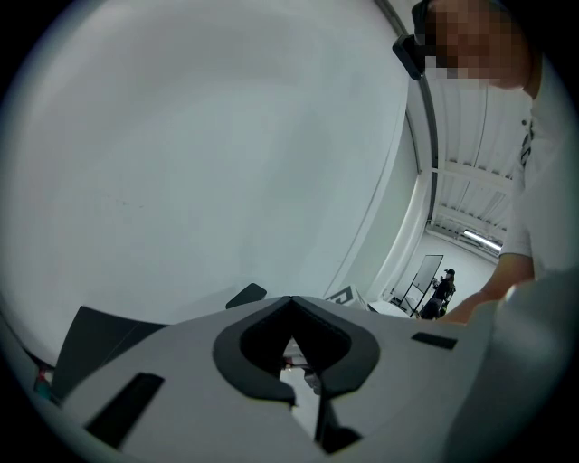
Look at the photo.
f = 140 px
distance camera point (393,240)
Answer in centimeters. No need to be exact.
154 centimeters.
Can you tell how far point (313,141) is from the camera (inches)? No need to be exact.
11 inches.
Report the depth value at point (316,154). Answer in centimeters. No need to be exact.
29 centimeters.
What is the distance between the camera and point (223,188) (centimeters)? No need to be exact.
22 centimeters.
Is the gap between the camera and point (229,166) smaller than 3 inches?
No.
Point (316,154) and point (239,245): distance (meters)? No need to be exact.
0.27 meters.
